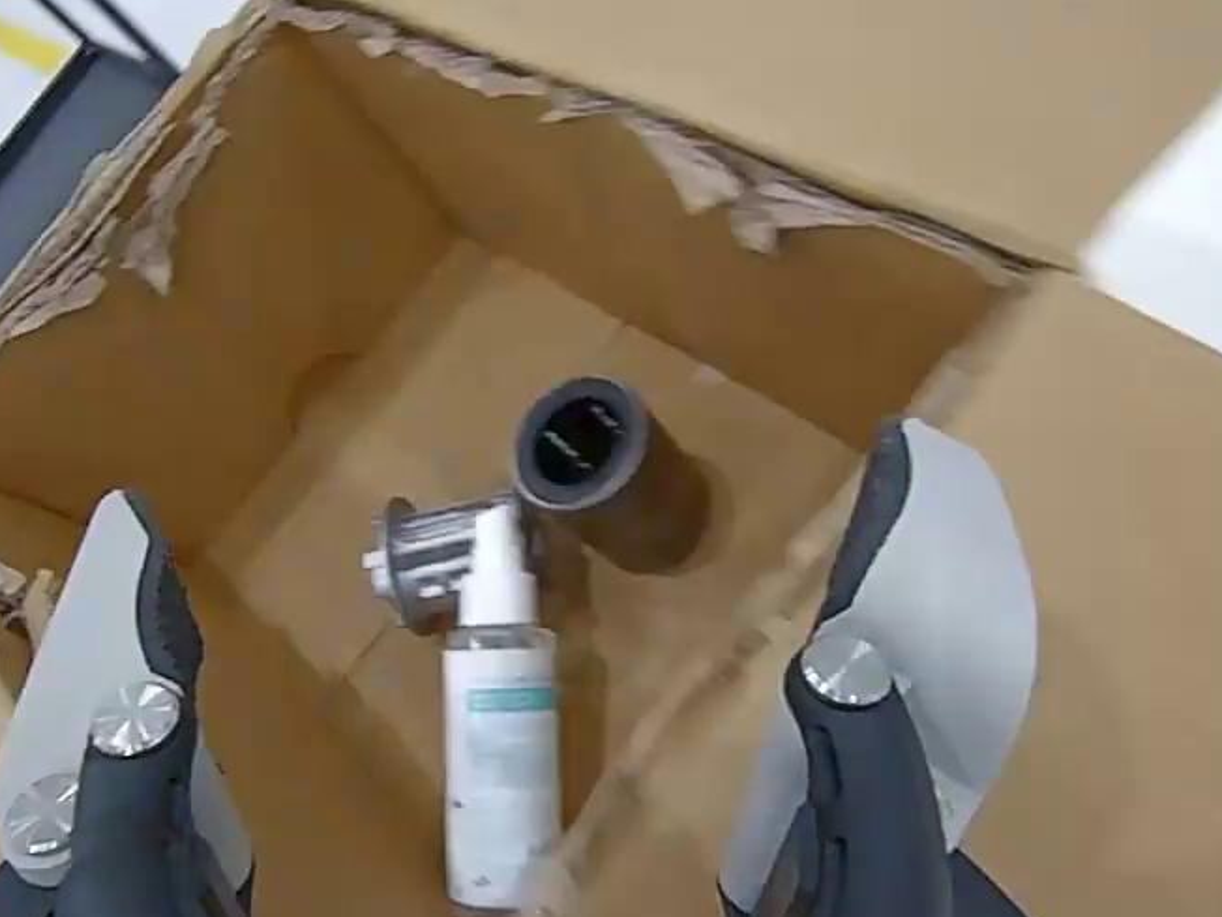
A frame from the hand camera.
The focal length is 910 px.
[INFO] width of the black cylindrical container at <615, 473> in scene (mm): 46
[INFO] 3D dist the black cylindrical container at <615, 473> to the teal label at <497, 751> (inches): 4
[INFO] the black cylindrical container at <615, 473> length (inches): 3
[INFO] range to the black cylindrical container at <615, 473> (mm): 294
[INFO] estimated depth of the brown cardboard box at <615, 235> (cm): 31
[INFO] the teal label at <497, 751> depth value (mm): 303
